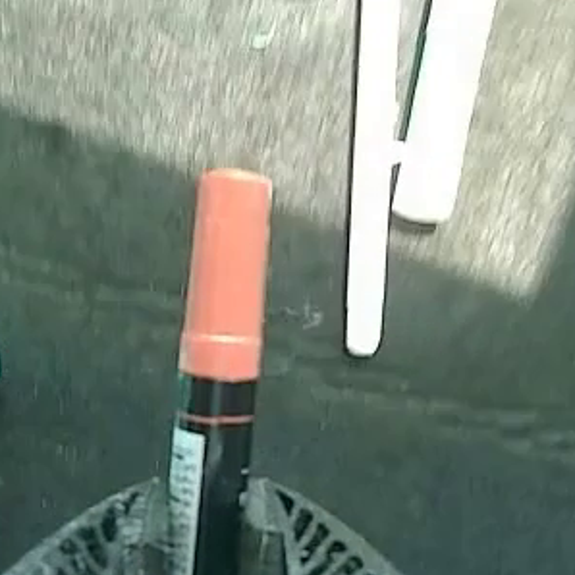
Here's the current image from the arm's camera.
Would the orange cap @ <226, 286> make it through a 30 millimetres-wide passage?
yes

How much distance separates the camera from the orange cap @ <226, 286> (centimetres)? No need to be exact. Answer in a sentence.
The orange cap @ <226, 286> is at a depth of 14 centimetres.

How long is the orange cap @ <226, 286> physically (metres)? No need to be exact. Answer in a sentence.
At its longest, the orange cap @ <226, 286> measures roughly 0.03 metres.

